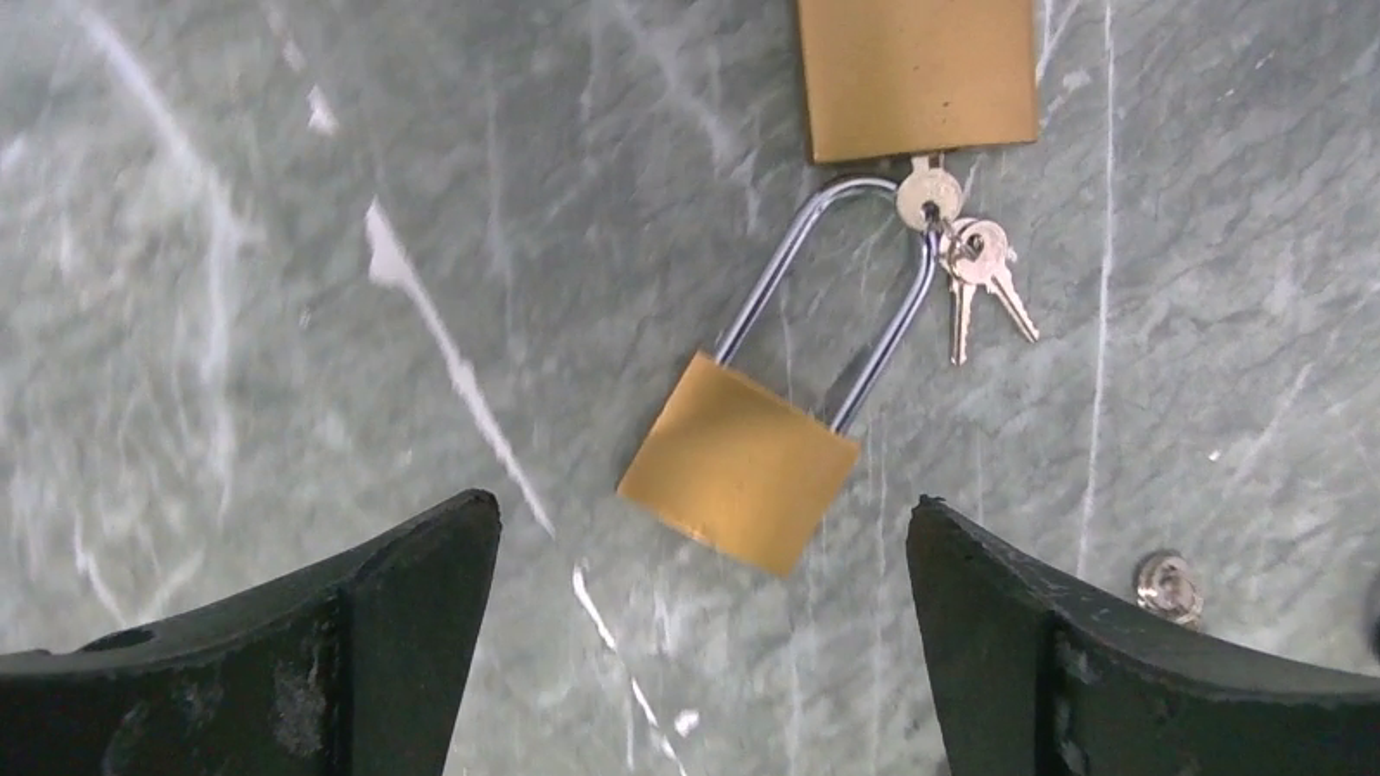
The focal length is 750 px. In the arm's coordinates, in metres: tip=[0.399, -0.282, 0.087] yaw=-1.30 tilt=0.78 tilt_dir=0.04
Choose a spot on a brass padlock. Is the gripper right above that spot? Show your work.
Brass padlock: pixel (741, 467)
Spot straight below the gripper: (664, 455)
Offset right in the image ≈ 0.021 m
Offset up in the image ≈ -0.004 m
Image right, in the arm's axes = (cos(yaw), sin(yaw)) = (cos(-1.30), sin(-1.30)) = (0.267, -0.964)
Image up, in the arm's axes = (-sin(yaw), cos(yaw)) = (0.964, 0.267)
Move = offset right × image right + offset up × image up = 0.021 × (0.267, -0.964) + (-0.004) × (0.964, 0.267) = (0.002, -0.021) m
Goal = tip + move = (0.399, -0.282) + (0.002, -0.021) = (0.401, -0.303) m
Length of the move = √(0.002² + (-0.021)²) = 0.021 m
Lined up (within 0.02 m)? 0.021 ≥ 0.02, so no
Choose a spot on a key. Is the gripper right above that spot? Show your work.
Key: pixel (929, 189)
Spot straight below the gripper: (664, 455)
Offset right in the image ≈ 0.074 m
Offset up in the image ≈ 0.074 m
Image right, in the arm's axes = (cos(yaw), sin(yaw)) = (cos(-1.30), sin(-1.30)) = (0.267, -0.964)
Image up, in the arm's axes = (-sin(yaw), cos(yaw)) = (0.964, 0.267)
Move = offset right × image right + offset up × image up = 0.074 × (0.267, -0.964) + 0.074 × (0.964, 0.267) = (0.091, -0.052) m
Goal = tip + move = (0.399, -0.282) + (0.091, -0.052) = (0.490, -0.334) m
Length of the move = √(0.091² + (-0.052)²) = 0.105 m
Lined up (within 0.02 m)? 0.105 ≥ 0.02, so no
